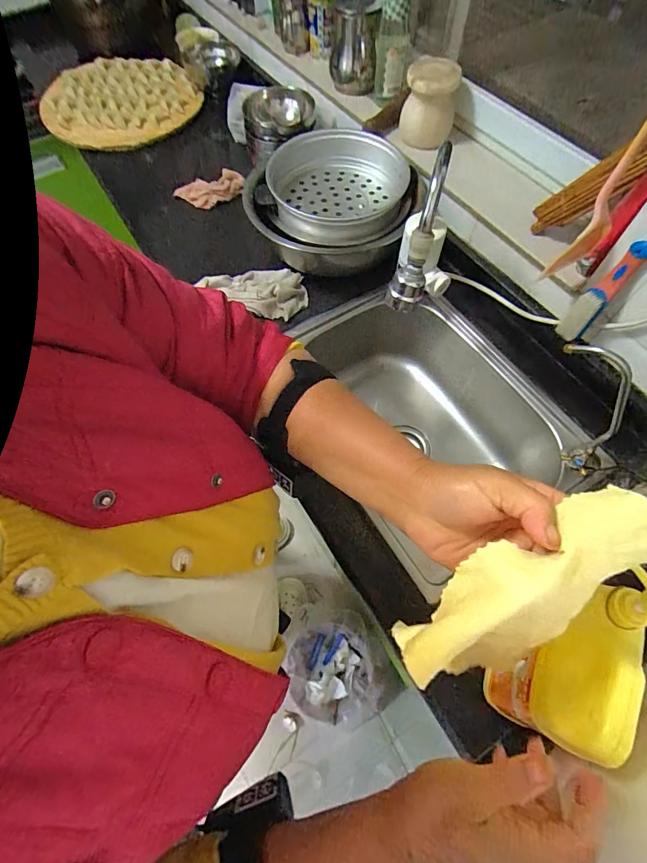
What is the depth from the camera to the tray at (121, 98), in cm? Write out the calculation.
Edges: (38, 104), (202, 104)
Real size across the line of sight ≈ 43.6 cm
Size in the image = 202 - 38 = 164 px
Focal length ≈ 400 px
Distance from the camera = focal length × real size / size in the image = 400 × 43.6 / 164 = 106.3 cm
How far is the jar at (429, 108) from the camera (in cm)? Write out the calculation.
Edges: (438, 57), (421, 150)
Real size across the line of sight ≈ 18.4 cm
Size in the image = √((438 - 421)² + (150 - 57)²) = 95 px
Distance from the camera = focal length × real size / size in the image = 400 × 18.4 / 95 = 77.5 cm
